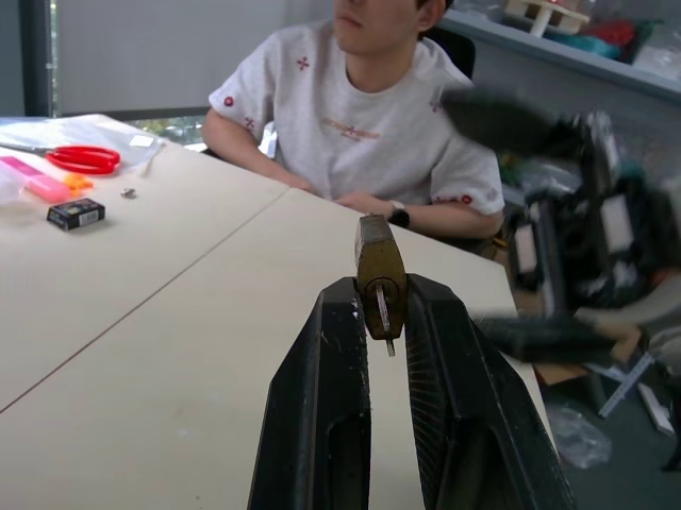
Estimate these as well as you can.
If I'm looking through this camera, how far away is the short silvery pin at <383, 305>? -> I'd say 9.5 cm.
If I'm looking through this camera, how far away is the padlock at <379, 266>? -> I'd say 9.8 cm.
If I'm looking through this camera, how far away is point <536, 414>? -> I'd say 6.2 cm.
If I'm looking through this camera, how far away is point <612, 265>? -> I'd say 15.1 cm.
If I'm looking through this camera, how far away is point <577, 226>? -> I'd say 16.7 cm.
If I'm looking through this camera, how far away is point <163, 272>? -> I'd say 40.4 cm.
